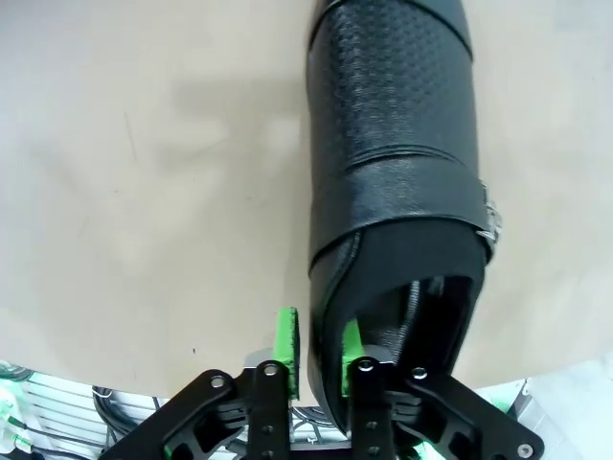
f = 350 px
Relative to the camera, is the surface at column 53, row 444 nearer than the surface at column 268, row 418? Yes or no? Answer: No
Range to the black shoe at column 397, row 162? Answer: 106 millimeters
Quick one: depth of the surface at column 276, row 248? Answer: 196 millimeters
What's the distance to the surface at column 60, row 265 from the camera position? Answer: 185 millimeters
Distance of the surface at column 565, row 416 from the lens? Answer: 1191 millimeters
